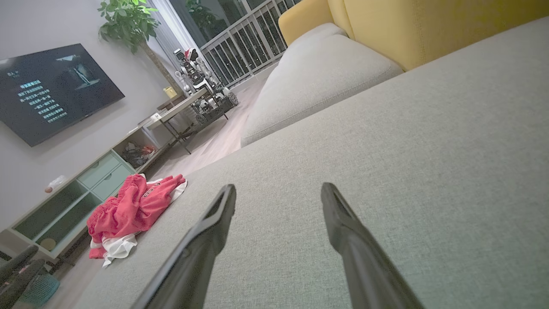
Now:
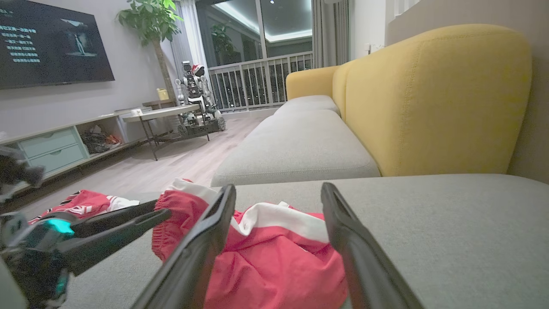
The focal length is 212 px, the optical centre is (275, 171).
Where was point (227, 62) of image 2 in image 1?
[214, 34]
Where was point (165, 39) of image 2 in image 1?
[150, 37]
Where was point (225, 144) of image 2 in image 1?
[243, 116]
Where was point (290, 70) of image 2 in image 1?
[279, 13]
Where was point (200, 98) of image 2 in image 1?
[204, 81]
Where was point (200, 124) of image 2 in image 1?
[214, 107]
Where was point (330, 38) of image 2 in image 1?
out of view
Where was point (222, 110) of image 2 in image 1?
[229, 86]
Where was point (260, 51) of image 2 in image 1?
[242, 7]
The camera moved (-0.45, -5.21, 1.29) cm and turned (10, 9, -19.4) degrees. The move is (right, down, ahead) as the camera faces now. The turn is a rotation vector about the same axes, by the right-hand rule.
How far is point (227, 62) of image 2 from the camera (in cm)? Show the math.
In image 1: (214, 34)
Lens distortion: small
Without the rotation = (214, 34) rotated by (-10, -9, 19.4) degrees = (226, 60)
Parallax in y = 60 - 62 = -2 px, too small to triangulate
Estimated depth: about 409.7 cm
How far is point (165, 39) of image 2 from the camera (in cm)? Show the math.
In image 1: (150, 37)
Lens distortion: small
Without the rotation = (150, 37) rotated by (-10, -9, 19.4) degrees = (165, 37)
Parallax in y = 37 - 39 = -2 px, too small to triangulate
Estimated depth: about 345.8 cm
